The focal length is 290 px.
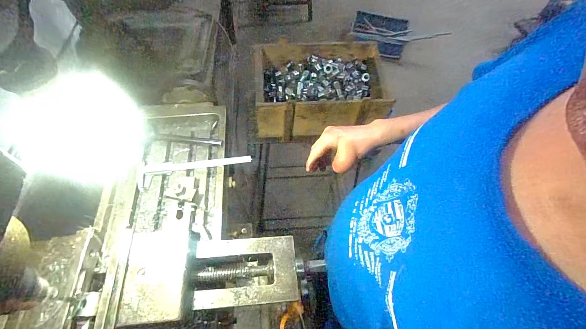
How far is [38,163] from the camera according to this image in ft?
2.03

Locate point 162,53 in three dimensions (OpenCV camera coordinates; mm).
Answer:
(-464, -395, 1018)

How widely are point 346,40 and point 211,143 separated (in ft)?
1.65

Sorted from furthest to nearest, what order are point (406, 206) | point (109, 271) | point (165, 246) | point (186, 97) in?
point (186, 97) → point (165, 246) → point (109, 271) → point (406, 206)

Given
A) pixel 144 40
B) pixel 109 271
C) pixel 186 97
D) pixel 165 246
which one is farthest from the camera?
pixel 144 40

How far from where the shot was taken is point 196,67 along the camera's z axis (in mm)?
1014

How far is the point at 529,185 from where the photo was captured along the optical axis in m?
0.17

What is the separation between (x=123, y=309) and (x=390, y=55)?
86.2cm

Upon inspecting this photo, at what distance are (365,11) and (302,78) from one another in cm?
24.1

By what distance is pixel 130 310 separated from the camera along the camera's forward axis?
35.6 centimetres

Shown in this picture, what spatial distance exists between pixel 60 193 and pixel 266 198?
18.82 inches

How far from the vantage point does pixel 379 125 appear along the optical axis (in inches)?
18.21

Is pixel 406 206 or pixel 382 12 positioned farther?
pixel 382 12

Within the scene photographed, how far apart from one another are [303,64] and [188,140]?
39.6 centimetres

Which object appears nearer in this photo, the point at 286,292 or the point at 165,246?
the point at 286,292

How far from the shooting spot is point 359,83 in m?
0.83

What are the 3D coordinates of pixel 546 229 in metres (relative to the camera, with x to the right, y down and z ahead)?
(0.142, 0.036, 0.160)

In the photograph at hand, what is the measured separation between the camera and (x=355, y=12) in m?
0.77

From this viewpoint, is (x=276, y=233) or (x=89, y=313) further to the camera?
(x=276, y=233)

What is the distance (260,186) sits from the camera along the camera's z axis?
809mm

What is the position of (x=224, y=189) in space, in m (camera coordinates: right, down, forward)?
(-0.146, 0.052, 0.606)

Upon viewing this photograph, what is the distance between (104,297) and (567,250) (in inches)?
17.52

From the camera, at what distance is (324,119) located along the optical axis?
757 millimetres
